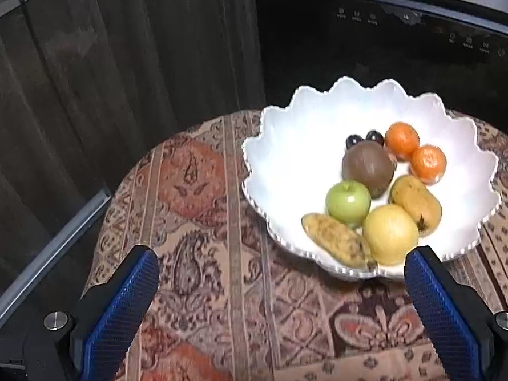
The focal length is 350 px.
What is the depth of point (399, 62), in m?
0.56
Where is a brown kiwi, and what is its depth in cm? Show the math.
Pixel: (367, 167)
Endpoints: (346, 151), (391, 182)
Apparent size = √((391 - 346)² + (182 - 151)²) = 55 px
Real size ≈ 6.2 cm
Depth = focal length · real size / apparent size = 350 · 6.2 / 55 = 39.5 cm
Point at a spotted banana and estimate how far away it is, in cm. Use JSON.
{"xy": [337, 236], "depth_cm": 32.3}
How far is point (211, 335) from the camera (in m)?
0.30
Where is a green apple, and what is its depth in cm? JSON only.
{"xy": [349, 201], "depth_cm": 34.7}
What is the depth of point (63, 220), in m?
0.45
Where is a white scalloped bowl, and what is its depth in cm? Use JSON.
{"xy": [286, 133], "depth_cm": 43.4}
